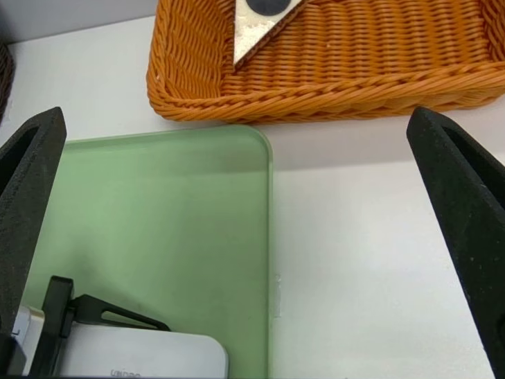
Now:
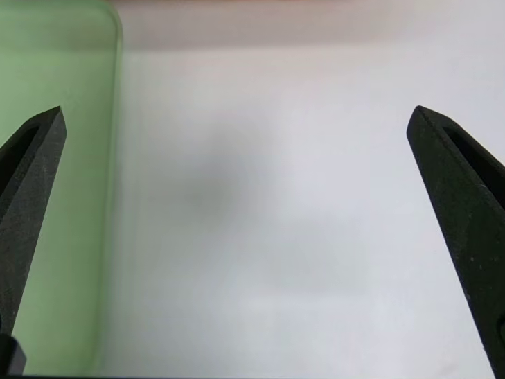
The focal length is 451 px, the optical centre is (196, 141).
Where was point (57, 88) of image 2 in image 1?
[218, 203]
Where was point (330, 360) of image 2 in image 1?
out of view
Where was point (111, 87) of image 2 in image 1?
[264, 202]
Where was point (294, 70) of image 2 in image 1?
hidden
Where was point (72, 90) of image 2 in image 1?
[231, 205]
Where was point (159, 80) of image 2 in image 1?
[307, 194]
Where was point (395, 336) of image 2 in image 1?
out of view
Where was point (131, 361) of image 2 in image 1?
out of view
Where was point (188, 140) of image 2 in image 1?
[338, 249]
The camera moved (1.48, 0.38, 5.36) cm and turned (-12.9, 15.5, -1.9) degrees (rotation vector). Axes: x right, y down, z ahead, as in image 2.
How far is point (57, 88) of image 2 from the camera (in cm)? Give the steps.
In image 1: (218, 203)
Lens distortion: small
With the camera's turn undone = (218, 203) rotated by (12.9, -15.5, 1.9) degrees = (94, 99)
Shift in x = 94 - 57 = 37 px
Pixels from centre = 94 - 196 = -102 px
Depth = (focal length · move right - pixels from centre · move ahead) / shift = (451 · 1.48 - (-102) · 5.36) / 37 = (667.48 - (-546.72)) / 37 = 1214.2 / 37 = 32.8 cm
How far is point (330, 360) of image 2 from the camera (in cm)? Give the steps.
In image 1: out of view, so can't triangulate
Depth ≈ 26.1 cm
